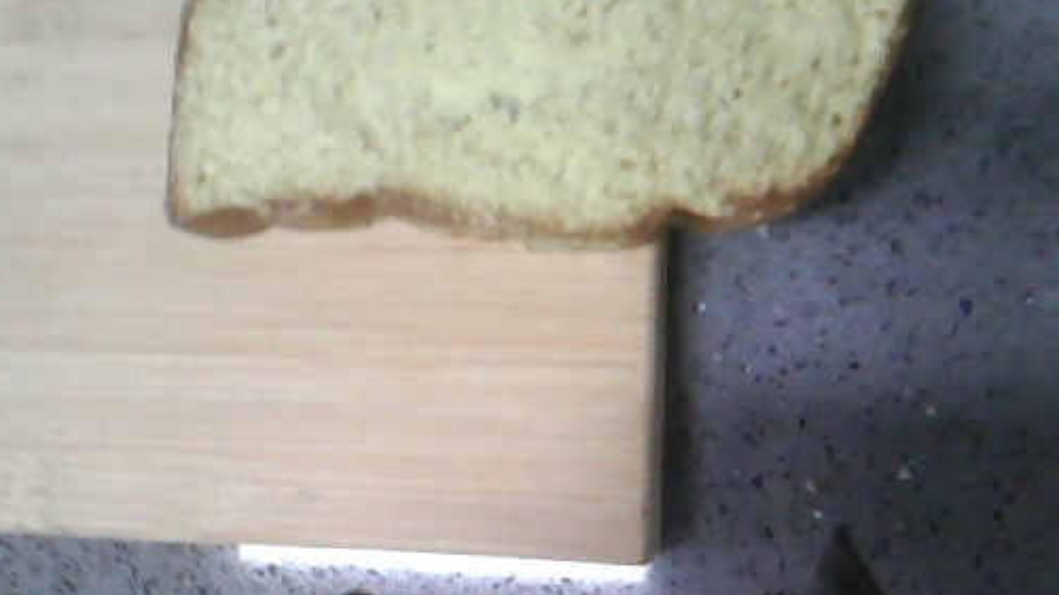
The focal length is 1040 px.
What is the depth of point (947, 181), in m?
0.215
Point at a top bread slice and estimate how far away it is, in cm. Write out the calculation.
Pixel: (570, 68)
Edges: (178, 69), (888, 69)
Apparent size = 888 - 178 = 710 px
Actual size ≈ 13.9 cm
Distance = focal length · actual size / apparent size = 1040 · 13.9 / 710 = 20.4 cm
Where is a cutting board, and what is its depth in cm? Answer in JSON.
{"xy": [390, 386], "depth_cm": 22.3}
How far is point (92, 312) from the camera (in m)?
0.237
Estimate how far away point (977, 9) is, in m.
0.215
